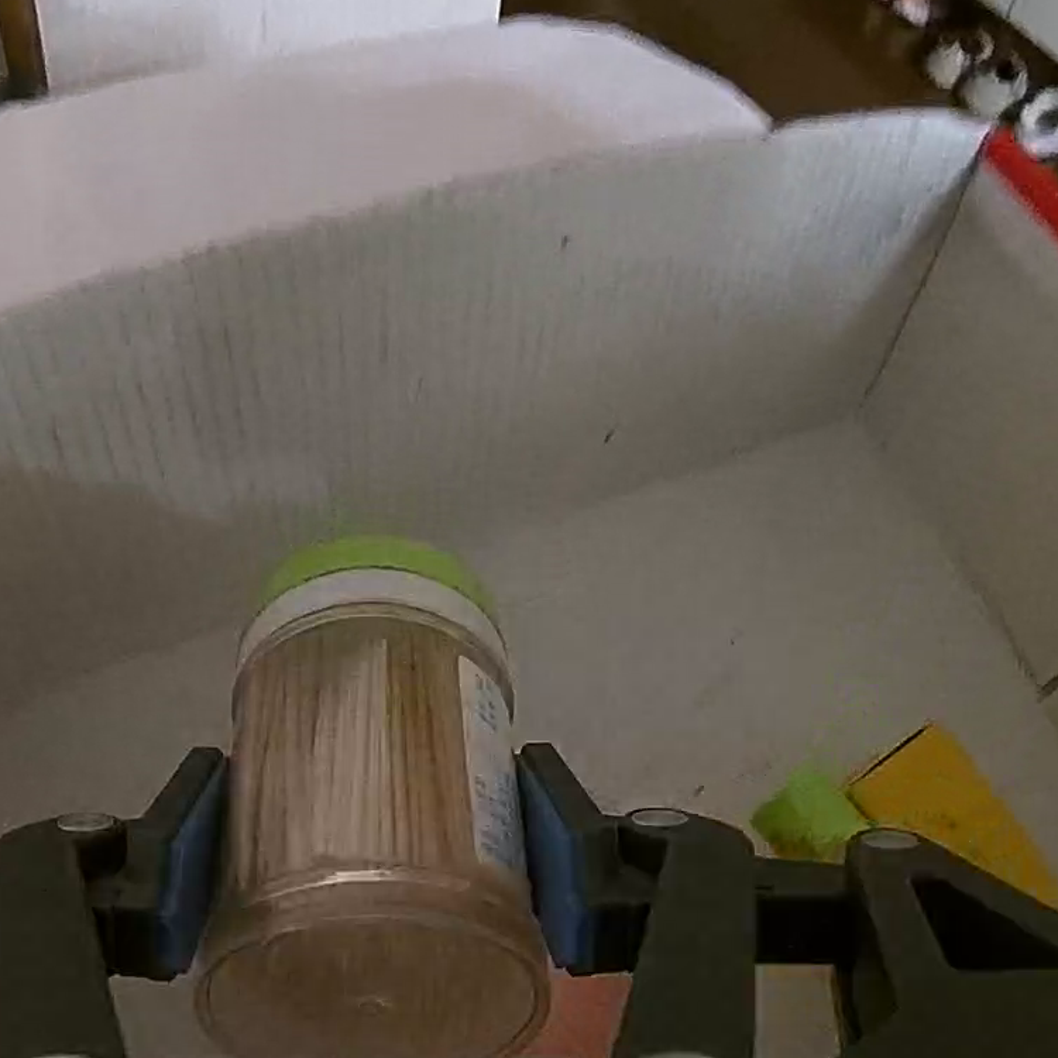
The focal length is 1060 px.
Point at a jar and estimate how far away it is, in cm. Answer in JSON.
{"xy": [370, 924], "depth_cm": 10.9}
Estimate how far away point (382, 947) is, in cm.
11.0
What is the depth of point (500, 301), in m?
0.197
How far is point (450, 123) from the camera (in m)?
0.353
